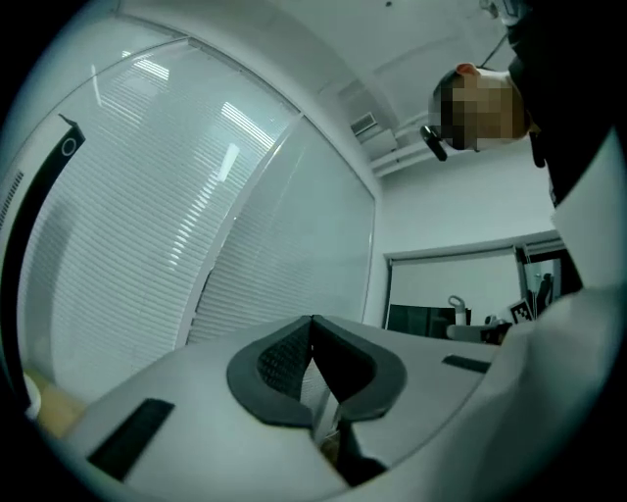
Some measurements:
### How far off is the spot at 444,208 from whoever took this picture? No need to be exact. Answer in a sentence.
The z-distance from the camera to the spot at 444,208 is 114 cm.

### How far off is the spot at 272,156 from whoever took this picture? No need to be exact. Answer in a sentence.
The z-distance from the camera to the spot at 272,156 is 70 cm.

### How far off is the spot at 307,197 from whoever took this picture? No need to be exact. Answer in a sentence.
The z-distance from the camera to the spot at 307,197 is 84 cm.

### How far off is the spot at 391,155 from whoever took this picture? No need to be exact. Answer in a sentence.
The z-distance from the camera to the spot at 391,155 is 137 cm.

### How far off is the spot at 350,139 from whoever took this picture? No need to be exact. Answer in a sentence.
The z-distance from the camera to the spot at 350,139 is 135 cm.

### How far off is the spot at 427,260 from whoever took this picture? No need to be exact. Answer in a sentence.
The z-distance from the camera to the spot at 427,260 is 121 cm.

